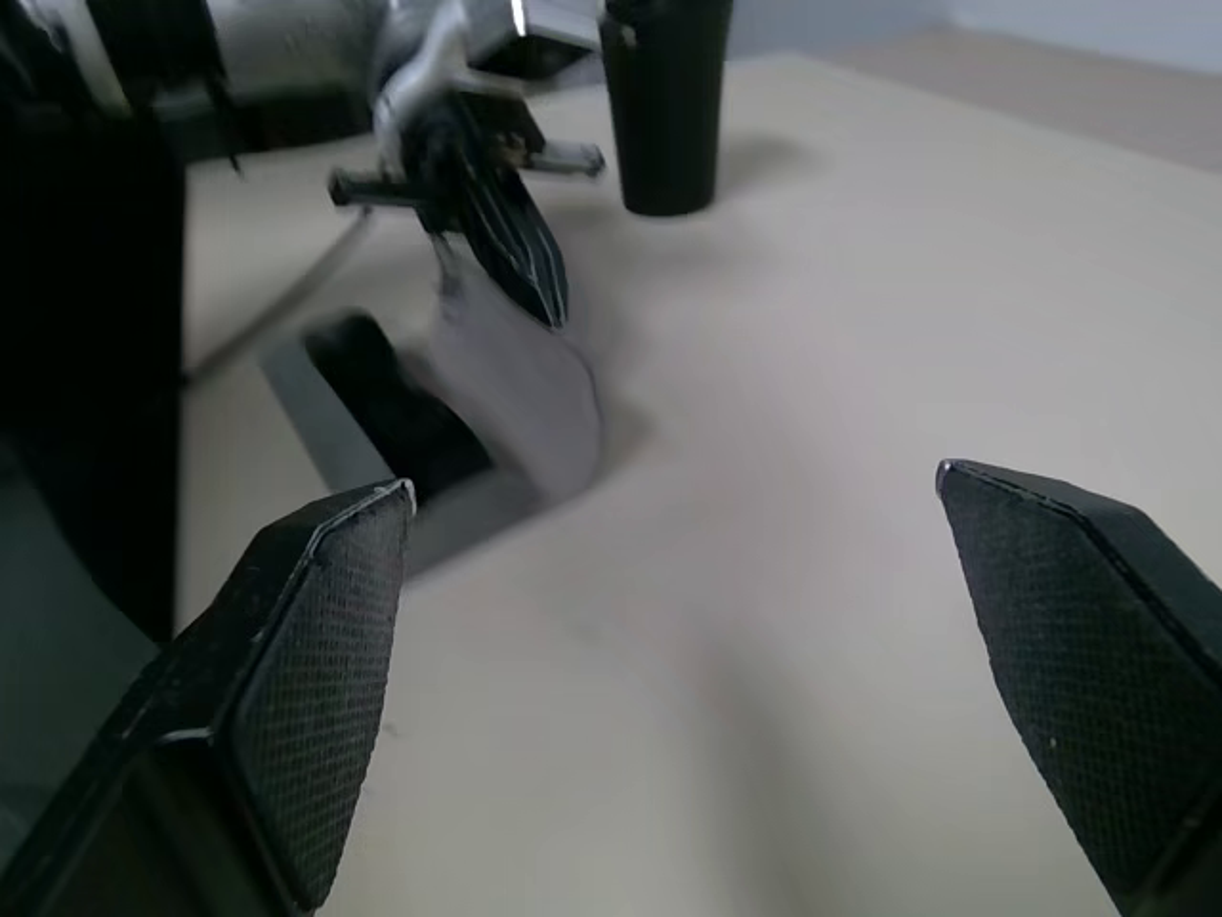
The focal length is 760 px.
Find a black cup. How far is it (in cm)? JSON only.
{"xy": [663, 46], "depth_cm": 40.6}
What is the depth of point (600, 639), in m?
0.225
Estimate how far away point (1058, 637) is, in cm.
7.5
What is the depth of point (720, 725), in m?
0.194
